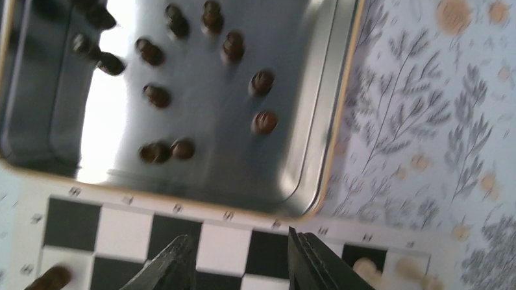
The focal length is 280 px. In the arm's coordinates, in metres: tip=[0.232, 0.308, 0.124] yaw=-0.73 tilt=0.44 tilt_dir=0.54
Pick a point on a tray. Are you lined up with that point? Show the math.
Tray: at (75, 119)
Going straight down, the gripper lands at: (229, 193)
Error right in the picture ~ -0.107 m
Error up in the picture ~ 0.056 m
Picture right, in the arm's axes = (cos(yaw), sin(yaw)) = (cos(-0.73), sin(-0.73)) = (0.745, -0.667)
Picture up, in the arm's axes = (-sin(yaw), cos(yaw)) = (0.667, 0.745)
Move = error right * picture right + error up * picture up = -0.107 * (0.745, -0.667) + 0.056 * (0.667, 0.745) = (-0.042, 0.113) m
New position = tip + move = (0.232, 0.308) + (-0.042, 0.113) = (0.190, 0.421) m
Distance to move = sqrt((-0.042)**2 + 0.113**2) = 0.121 m
Lined up (within 0.02 m)? 0.121 >= 0.02, so no
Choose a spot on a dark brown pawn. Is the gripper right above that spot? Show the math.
Dark brown pawn: at (157, 95)
Going straight down, the gripper lands at: (229, 193)
Error right in the picture ~ -0.046 m
Error up in the picture ~ 0.068 m
Picture right, in the arm's axes = (cos(yaw), sin(yaw)) = (cos(-0.73), sin(-0.73)) = (0.745, -0.667)
Picture up, in the arm's axes = (-sin(yaw), cos(yaw)) = (0.667, 0.745)
Move = error right * picture right + error up * picture up = -0.046 * (0.745, -0.667) + 0.068 * (0.667, 0.745) = (0.011, 0.081) m
New position = tip + move = (0.232, 0.308) + (0.011, 0.081) = (0.243, 0.389) m
Distance to move = sqrt(0.011**2 + 0.081**2) = 0.082 m
Lined up (within 0.02 m)? 0.082 >= 0.02, so no
